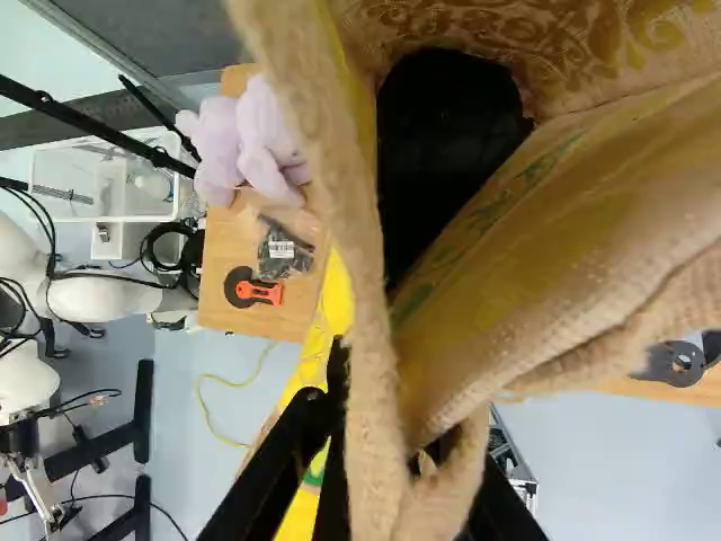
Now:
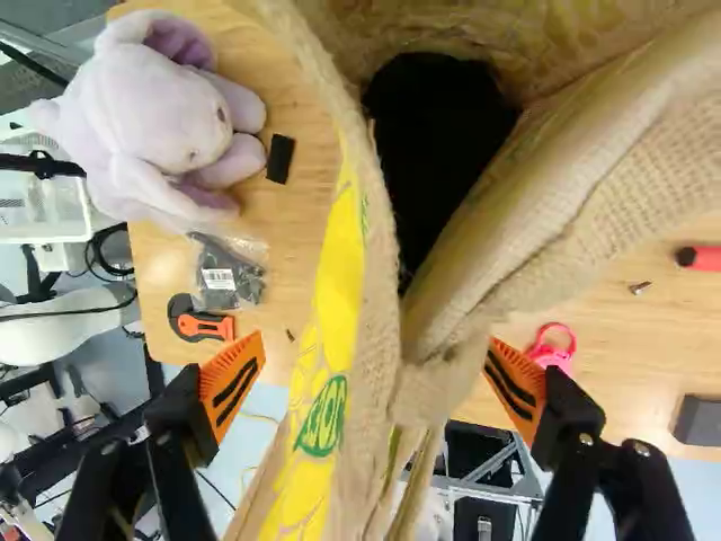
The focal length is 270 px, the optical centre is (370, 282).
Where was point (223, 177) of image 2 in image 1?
[300, 177]
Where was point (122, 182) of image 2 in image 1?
[248, 162]
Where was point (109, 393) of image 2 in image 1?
[88, 415]
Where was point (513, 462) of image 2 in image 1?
[507, 459]
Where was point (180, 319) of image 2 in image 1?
[238, 285]
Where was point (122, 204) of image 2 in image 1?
[217, 191]
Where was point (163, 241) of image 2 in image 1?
[235, 225]
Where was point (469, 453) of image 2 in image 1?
hidden
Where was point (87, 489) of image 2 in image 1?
on the gripper
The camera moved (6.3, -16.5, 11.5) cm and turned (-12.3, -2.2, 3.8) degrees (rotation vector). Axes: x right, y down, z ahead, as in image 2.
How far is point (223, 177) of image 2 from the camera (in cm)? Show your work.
In image 1: (300, 177)
Lens distortion: small
Corrected for the turn = (300, 177) rotated by (12.3, 2.2, -3.8) degrees = (294, 110)
Disparity in x = 294 - 223 = 71 px
Pixels from centre = 294 - 370 = -76 px
Depth = (focal length × move right - pixels from centre × move ahead) / disparity = (270 × 6.3 - (-76) × 11.5) / 71 = (1701 - (-874)) / 71 = 2575 / 71 = 36.3 cm
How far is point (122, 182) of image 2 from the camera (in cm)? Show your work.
In image 1: (248, 162)
Lens distortion: small
Corrected for the turn = (248, 162) rotated by (12.3, 2.2, -3.8) degrees = (235, 97)
Disparity in x = 235 - 122 = 113 px
Pixels from centre = 235 - 370 = -135 px
Depth = (focal length × move right - pixels from centre × move ahead) / disparity = (270 × 6.3 - (-135) × 11.5) / 113 = (1701 - (-1552.5)) / 113 = 3253.5 / 113 = 28.8 cm
